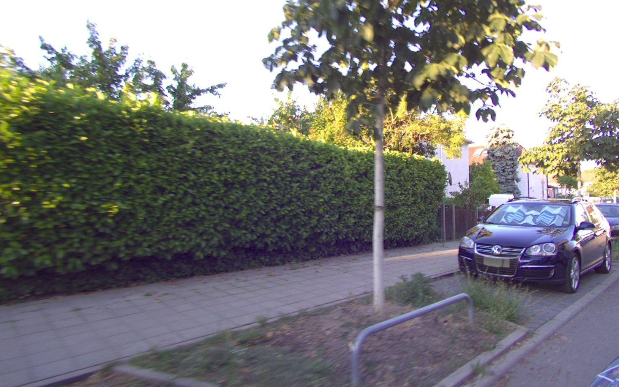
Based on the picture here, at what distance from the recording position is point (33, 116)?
461 cm

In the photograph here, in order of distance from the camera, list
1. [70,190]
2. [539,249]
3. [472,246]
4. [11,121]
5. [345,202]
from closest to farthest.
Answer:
[11,121] → [70,190] → [539,249] → [472,246] → [345,202]

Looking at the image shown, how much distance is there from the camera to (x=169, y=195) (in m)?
5.71

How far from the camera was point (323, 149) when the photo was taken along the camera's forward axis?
811 cm

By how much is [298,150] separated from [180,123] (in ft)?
7.95

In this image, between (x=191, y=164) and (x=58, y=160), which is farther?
(x=191, y=164)

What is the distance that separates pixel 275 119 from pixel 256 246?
33.2 feet

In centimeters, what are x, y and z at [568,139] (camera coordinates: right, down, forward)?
(765, -153, 1118)

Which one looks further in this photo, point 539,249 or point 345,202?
point 345,202

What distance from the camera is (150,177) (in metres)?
5.49

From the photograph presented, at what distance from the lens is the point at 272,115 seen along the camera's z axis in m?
15.7

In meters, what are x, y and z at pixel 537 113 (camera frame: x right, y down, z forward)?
(6.66, -2.25, 11.03)

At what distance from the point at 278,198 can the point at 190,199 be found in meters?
1.77

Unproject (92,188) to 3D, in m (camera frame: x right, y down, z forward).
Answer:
(-2.90, -0.07, 5.01)

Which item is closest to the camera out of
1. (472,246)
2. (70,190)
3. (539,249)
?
(70,190)

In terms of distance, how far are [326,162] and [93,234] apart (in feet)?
15.8

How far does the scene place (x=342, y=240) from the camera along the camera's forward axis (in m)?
8.94

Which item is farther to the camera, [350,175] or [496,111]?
[350,175]

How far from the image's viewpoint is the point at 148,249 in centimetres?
558

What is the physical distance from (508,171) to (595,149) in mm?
32738

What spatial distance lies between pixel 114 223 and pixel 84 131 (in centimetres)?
128

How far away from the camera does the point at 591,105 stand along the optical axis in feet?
35.7

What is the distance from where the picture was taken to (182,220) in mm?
5941
